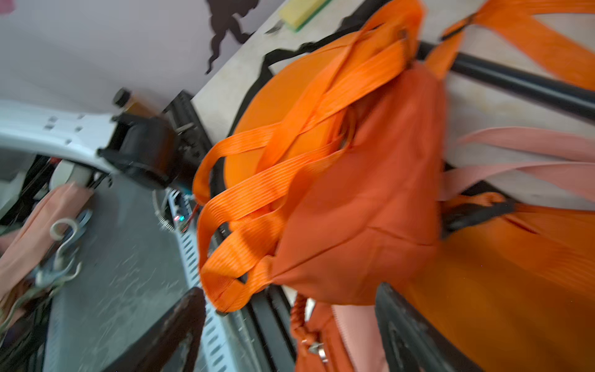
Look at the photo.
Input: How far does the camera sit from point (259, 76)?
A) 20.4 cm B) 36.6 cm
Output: B
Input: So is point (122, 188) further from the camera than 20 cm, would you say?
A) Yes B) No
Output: A
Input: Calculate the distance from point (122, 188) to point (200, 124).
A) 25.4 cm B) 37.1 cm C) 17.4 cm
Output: A
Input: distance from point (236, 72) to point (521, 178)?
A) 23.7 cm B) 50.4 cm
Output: B
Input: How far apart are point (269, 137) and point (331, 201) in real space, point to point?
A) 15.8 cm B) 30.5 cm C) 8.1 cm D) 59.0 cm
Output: A
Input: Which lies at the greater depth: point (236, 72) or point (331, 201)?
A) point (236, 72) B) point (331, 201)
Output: A
